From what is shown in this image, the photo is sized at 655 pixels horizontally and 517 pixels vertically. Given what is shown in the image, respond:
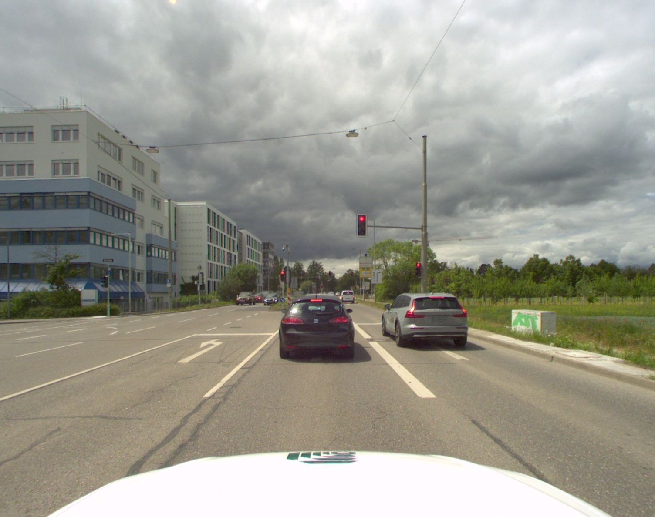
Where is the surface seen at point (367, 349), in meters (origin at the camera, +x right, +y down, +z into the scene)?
(1.02, 2.37, 10.88)

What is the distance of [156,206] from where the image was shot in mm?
62632

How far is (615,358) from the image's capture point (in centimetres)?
825

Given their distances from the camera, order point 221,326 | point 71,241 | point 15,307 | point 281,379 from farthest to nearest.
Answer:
point 71,241 → point 15,307 → point 221,326 → point 281,379

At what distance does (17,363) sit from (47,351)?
2.09m

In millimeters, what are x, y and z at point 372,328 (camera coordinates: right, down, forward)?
(1857, 2924, 17641)

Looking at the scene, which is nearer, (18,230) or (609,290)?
(18,230)

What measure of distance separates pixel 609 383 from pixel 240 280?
5359cm

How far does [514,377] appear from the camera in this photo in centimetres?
713

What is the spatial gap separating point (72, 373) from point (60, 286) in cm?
3280

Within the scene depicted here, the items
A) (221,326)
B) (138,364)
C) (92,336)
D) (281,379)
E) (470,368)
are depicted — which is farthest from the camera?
(221,326)

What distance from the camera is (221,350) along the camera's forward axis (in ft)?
36.0

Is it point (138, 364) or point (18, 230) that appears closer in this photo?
point (138, 364)

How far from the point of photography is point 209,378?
7364 millimetres

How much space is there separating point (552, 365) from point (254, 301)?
151ft

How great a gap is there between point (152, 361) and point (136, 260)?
50637 millimetres

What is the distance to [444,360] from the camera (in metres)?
9.04

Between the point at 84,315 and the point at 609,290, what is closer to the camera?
the point at 84,315

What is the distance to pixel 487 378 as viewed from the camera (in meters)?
7.19

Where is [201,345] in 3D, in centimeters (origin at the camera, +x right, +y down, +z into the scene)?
(-368, 252, 1204)

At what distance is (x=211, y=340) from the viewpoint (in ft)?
43.3

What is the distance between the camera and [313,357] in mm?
9552

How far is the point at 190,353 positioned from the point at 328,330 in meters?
3.78
